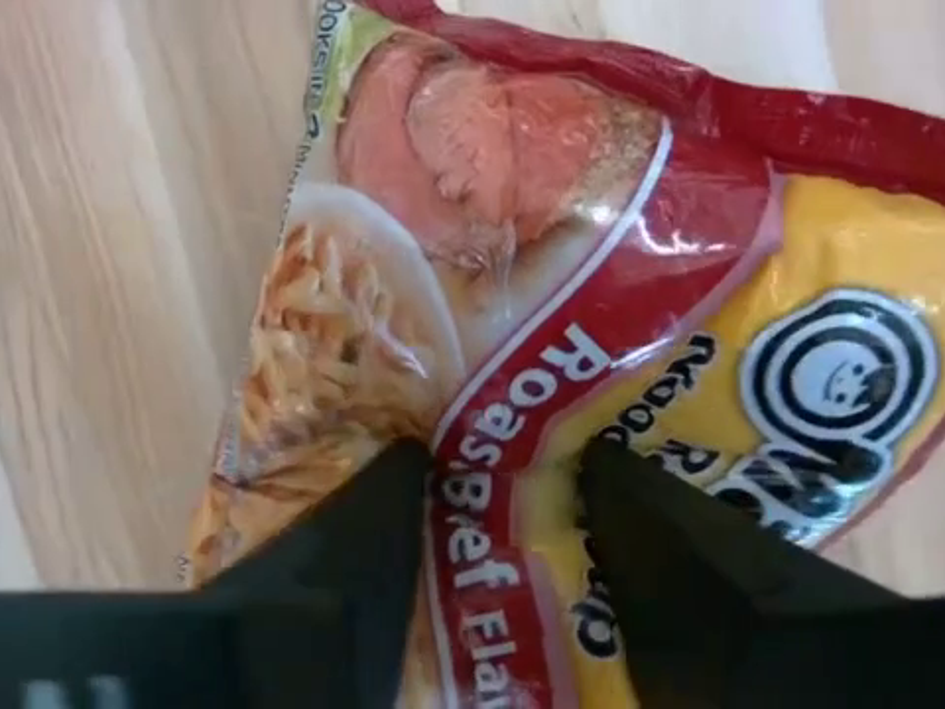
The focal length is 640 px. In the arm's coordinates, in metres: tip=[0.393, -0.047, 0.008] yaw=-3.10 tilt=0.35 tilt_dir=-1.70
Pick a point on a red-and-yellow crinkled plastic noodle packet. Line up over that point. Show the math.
Red-and-yellow crinkled plastic noodle packet: pixel (595, 375)
Where the gripper would land: (506, 468)
Gap right in the image ≈ 0.007 m
Gap up in the image ≈ 0.017 m
Image right, in the arm's axes = (cos(yaw), sin(yaw)) = (cos(-3.10), sin(-3.10)) = (-0.999, -0.042)
Image up, in the arm's axes = (-sin(yaw), cos(yaw)) = (0.042, -0.999)
Move = gap right × image right + gap up × image up = 0.007 × (-0.999, -0.042) + 0.017 × (0.042, -0.999) = (-0.006, -0.017) m
Target = tip + move = (0.393, -0.047) + (-0.006, -0.017) = (0.387, -0.064) m
Distance to move = √((-0.006)² + (-0.017)²) = 0.018 m
Already lined up (within 0.02 m)? 0.018 < 0.02, so yes
